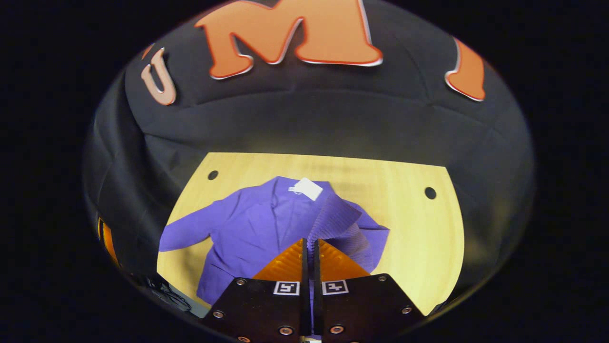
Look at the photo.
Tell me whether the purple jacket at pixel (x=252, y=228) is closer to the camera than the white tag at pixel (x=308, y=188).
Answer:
yes
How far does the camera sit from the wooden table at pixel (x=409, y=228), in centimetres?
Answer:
34.6 cm
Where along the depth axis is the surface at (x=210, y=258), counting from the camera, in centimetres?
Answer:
30.8 cm
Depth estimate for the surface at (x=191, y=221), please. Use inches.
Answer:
15.6 in
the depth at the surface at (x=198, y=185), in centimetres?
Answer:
52.1 cm
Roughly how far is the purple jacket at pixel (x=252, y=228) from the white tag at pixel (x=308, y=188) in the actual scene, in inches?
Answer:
8.4 in
